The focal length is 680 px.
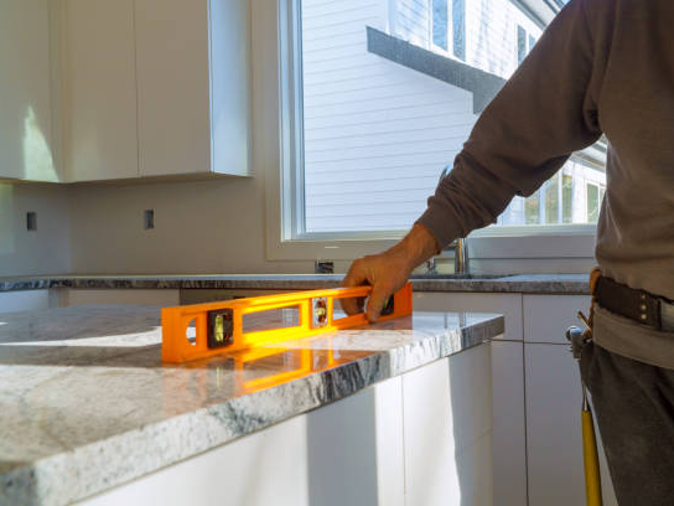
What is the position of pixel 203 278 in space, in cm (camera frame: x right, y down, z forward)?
(-53, 10, 271)

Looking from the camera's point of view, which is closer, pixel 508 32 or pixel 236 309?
pixel 236 309

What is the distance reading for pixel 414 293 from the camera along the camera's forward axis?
2.24 meters

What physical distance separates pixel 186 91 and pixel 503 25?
1.35 m

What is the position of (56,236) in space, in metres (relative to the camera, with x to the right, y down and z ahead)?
(-1.49, -0.09, 3.63)

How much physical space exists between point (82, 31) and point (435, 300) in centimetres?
215

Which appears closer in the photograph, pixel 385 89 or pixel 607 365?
pixel 607 365

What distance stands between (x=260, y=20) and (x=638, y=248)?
259cm

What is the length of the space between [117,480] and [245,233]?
277cm

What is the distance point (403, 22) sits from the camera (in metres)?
2.93

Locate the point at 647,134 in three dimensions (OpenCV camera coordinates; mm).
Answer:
(409, -156, 901)

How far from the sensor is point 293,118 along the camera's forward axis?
313 cm

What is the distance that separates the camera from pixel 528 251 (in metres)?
2.62

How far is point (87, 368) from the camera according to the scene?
70cm

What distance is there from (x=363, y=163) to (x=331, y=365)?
7.82 ft

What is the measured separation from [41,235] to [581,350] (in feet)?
10.3

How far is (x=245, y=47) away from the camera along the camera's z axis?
3.15 metres

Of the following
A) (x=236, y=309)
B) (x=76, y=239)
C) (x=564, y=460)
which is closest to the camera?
(x=236, y=309)

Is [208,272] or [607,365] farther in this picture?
[208,272]

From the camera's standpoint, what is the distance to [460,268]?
2572mm

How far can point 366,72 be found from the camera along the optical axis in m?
3.02

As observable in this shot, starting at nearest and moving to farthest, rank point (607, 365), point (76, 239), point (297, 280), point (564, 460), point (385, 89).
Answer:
point (607, 365) < point (564, 460) < point (297, 280) < point (385, 89) < point (76, 239)

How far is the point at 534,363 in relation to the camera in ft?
6.57
